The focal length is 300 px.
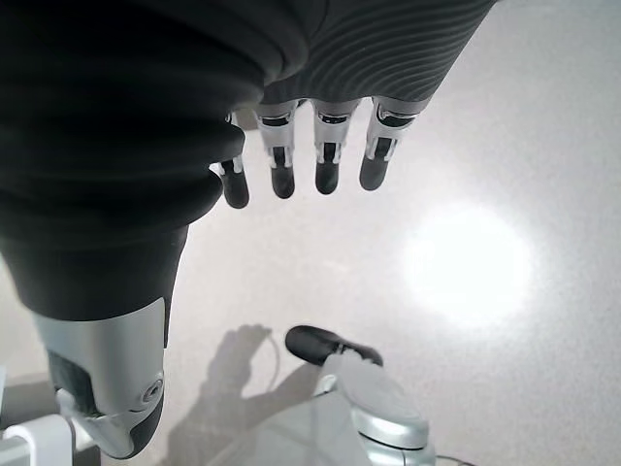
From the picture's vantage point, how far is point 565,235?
512 mm

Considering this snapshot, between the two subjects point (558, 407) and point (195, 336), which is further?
point (195, 336)

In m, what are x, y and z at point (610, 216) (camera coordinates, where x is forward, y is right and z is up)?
(0.500, 0.517, 0.034)

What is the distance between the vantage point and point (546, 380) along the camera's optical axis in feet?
1.56

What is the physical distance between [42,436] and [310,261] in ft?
1.68

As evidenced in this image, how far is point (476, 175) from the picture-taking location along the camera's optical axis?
573mm

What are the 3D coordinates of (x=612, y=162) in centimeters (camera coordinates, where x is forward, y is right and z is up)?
(51.8, 54.1, 13.1)

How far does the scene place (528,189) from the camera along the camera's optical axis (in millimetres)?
543

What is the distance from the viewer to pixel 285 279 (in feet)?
2.04

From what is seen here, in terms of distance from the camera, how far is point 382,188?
0.61m

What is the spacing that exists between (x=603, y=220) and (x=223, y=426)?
0.78m

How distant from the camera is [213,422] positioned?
0.59m

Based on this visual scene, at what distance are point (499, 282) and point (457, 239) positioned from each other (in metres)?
0.10

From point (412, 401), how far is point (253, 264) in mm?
396

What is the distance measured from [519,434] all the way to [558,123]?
55.3 centimetres

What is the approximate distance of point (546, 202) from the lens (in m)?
0.53

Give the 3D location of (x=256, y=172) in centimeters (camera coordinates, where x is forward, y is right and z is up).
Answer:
(70.1, -11.8, 15.1)

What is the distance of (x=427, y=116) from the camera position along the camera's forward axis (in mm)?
628

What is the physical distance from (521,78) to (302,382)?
0.75 metres
